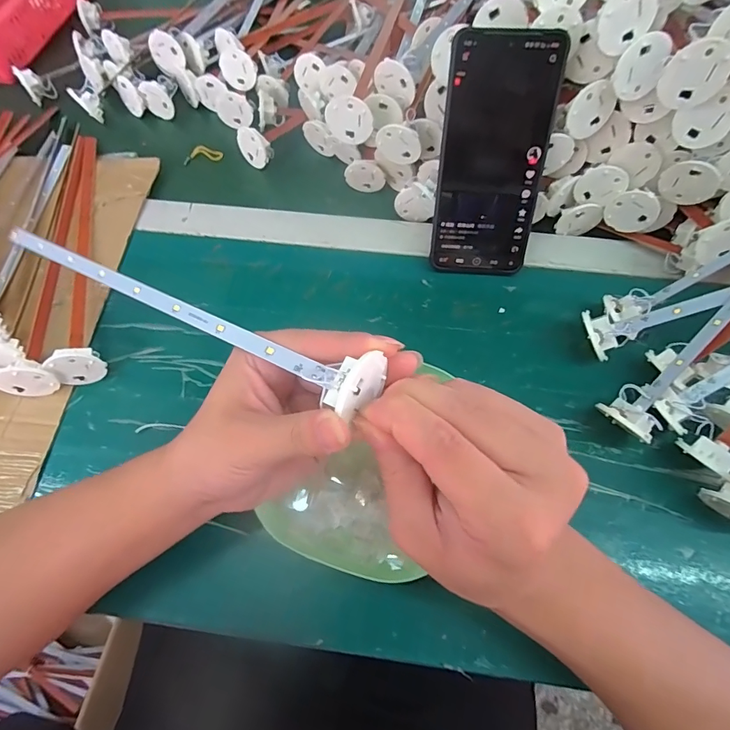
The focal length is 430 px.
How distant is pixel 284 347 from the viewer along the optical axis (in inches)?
8.18

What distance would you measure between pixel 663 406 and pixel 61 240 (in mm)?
497

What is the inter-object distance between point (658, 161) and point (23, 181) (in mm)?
573

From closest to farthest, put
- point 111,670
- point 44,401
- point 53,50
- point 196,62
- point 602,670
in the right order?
point 602,670
point 44,401
point 196,62
point 53,50
point 111,670

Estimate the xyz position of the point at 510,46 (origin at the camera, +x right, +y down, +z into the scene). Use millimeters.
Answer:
(98, -213, 286)

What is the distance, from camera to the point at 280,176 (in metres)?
0.441

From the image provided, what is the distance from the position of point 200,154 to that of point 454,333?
1.063ft

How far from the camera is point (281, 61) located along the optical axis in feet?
1.557

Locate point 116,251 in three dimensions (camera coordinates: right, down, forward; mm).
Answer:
(-221, -101, 380)

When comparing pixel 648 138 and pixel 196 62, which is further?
pixel 196 62

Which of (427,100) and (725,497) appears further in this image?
(427,100)

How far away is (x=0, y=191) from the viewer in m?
0.412

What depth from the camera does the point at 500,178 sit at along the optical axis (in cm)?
32.5

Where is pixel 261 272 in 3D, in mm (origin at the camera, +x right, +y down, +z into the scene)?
(-89, -80, 368)

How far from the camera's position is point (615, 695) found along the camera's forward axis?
0.191 m

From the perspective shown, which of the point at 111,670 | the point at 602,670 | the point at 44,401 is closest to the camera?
the point at 602,670

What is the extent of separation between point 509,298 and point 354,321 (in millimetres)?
131

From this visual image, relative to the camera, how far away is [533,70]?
11.44 inches

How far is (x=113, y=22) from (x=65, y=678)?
1.037 m

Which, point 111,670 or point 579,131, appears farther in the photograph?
point 111,670

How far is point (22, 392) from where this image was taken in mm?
313

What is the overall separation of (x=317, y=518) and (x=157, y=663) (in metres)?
0.321

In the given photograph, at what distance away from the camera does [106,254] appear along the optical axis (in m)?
0.376
